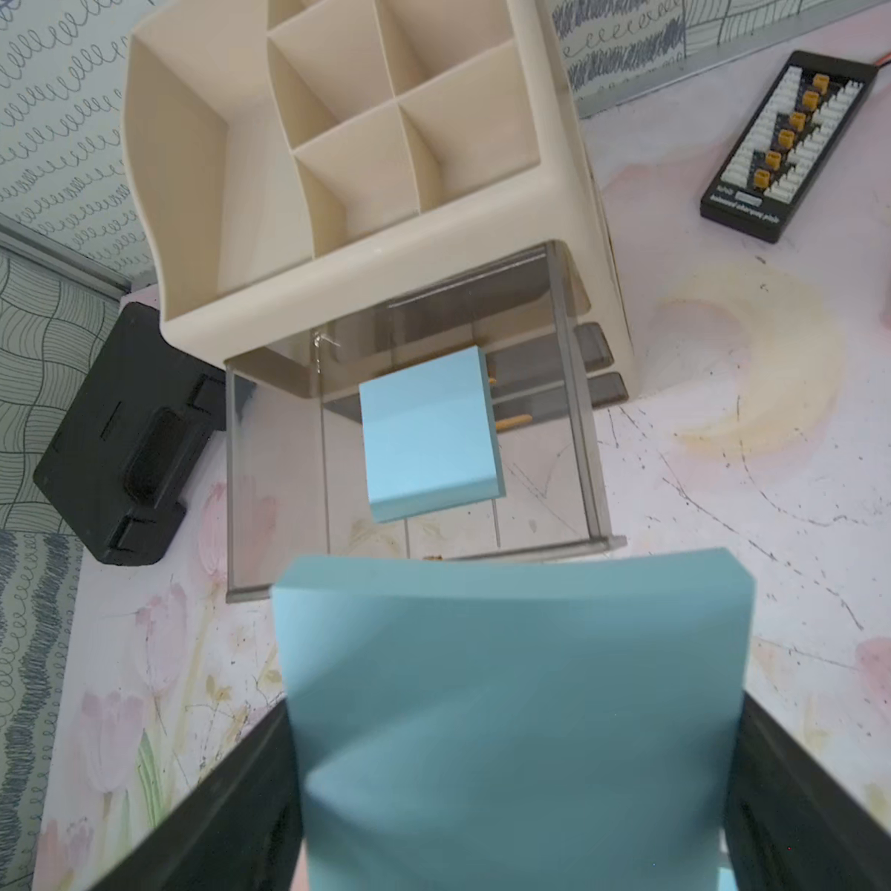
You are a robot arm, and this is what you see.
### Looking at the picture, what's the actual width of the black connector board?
2.7 inches

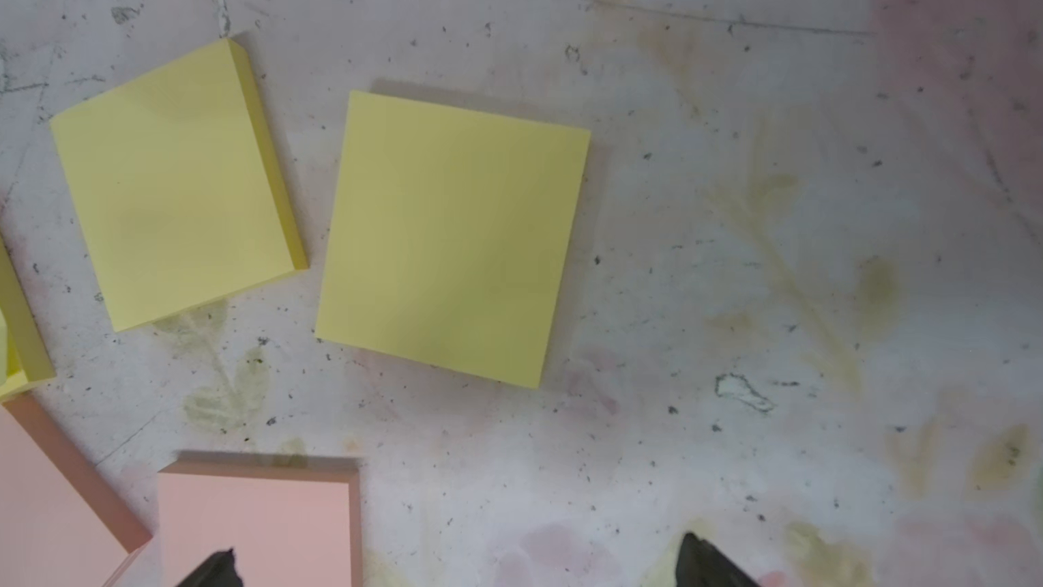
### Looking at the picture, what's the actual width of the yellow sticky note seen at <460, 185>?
3.0 inches

